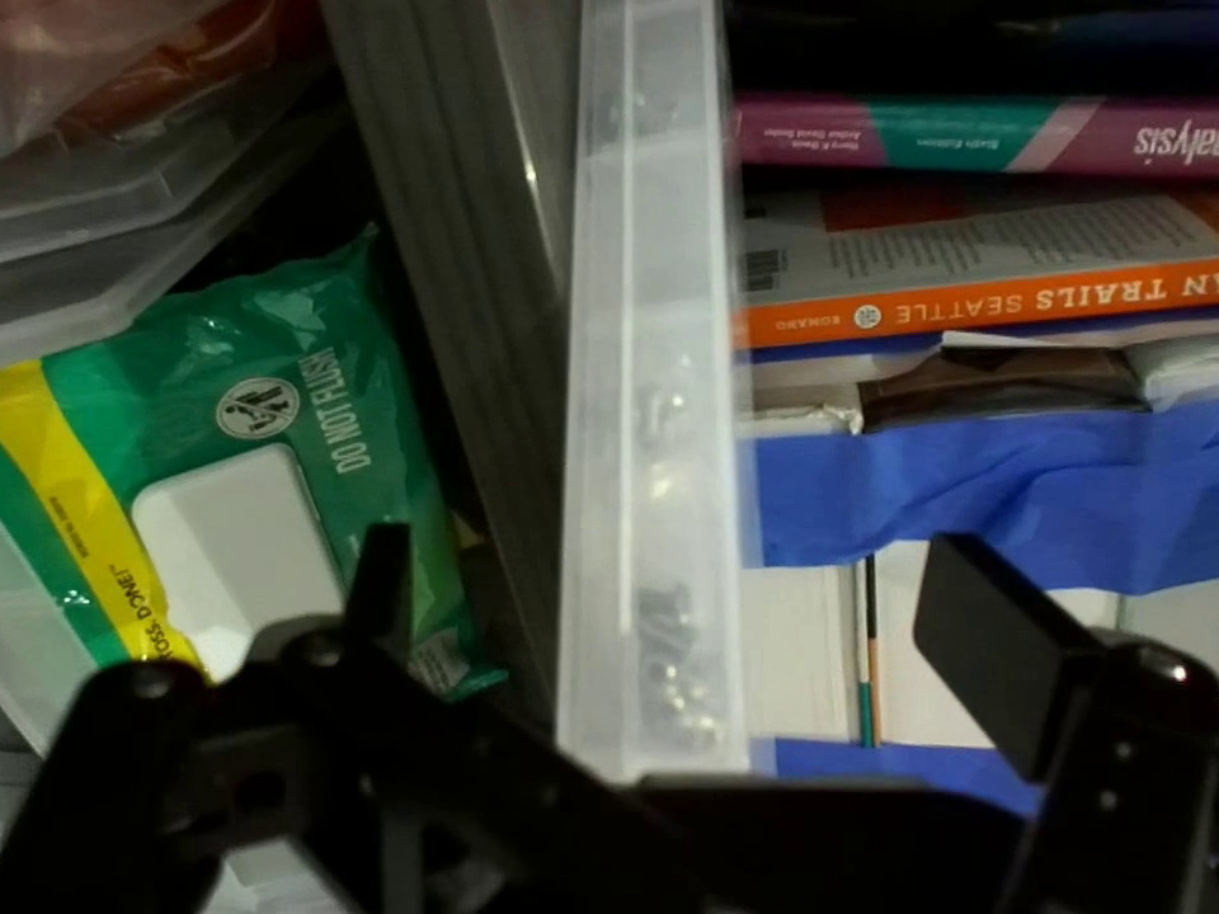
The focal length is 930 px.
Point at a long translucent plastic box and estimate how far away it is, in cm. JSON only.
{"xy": [652, 381], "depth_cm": 14.0}
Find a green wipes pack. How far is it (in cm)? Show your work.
Position in the image: (248, 418)
Edge pixels: (44, 583), (428, 459)
Size in the image = √((428 − 44)² + (583 − 459)²) = 404 px
Actual size ≈ 14.3 cm
Depth = focal length × actual size ÷ size in the image = 930 × 14.3 ÷ 404 = 32.9 cm
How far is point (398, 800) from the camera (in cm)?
9.2
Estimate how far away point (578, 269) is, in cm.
15.2
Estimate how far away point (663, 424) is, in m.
0.138
